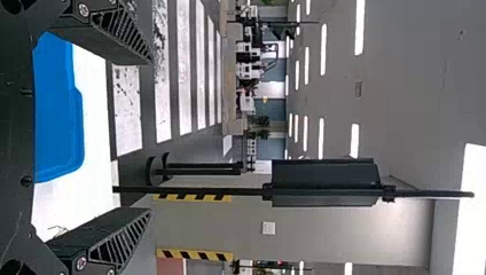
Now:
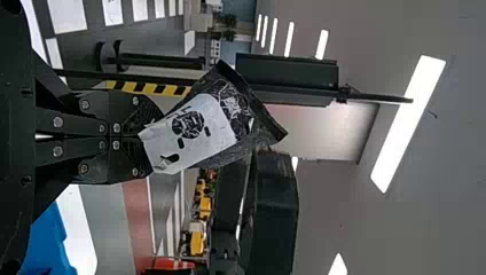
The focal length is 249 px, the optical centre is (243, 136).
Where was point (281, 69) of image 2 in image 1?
[317, 171]
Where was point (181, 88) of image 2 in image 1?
[220, 195]
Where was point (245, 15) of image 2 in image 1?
[277, 115]
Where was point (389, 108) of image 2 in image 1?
[447, 204]
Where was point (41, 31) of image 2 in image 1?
[110, 157]
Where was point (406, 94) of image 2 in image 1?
[463, 187]
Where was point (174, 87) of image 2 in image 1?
[213, 196]
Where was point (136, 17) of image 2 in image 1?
[182, 131]
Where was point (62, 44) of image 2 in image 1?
[121, 163]
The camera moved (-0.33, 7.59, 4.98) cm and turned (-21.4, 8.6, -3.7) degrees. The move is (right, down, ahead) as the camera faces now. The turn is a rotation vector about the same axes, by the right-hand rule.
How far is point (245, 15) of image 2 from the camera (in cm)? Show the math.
Match in image 1: (277, 115)
Lens distortion: small
Without the rotation = (277, 115) rotated by (21.4, -8.6, 3.7) degrees = (245, 15)
Shift in x = 245 - 245 = 0 px, too small to triangulate
Depth ≈ 1176.4 cm
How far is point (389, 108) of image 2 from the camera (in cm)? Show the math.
Match in image 1: (447, 204)
Lens distortion: small
Without the rotation = (447, 204) rotated by (21.4, -8.6, 3.7) degrees = (384, 117)
Shift in y = 117 - 108 = 9 px, too small to triangulate
Depth ≈ 237.0 cm
